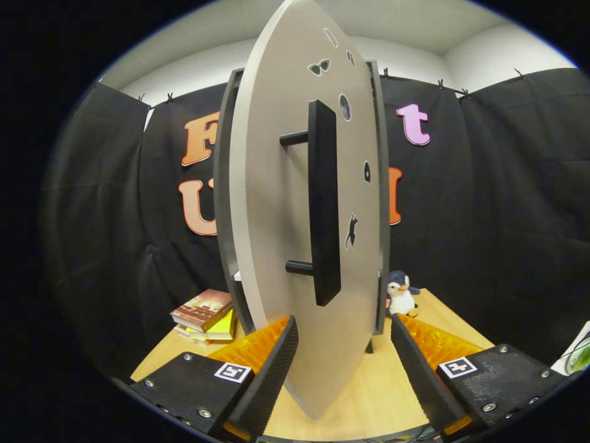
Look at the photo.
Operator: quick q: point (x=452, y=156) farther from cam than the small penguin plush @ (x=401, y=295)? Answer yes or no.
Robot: yes
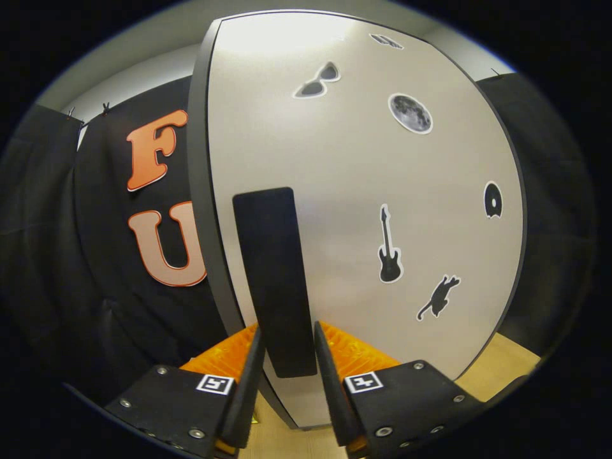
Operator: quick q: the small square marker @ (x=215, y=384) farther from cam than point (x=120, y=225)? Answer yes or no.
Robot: no
